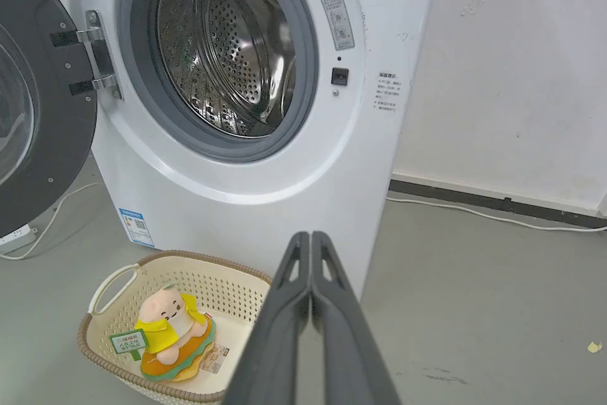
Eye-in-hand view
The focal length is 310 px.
- what is distance of the plush toy to the camera
- 52 cm
- Judging by the image, how wide do you think the plush toy is?
- 13 cm
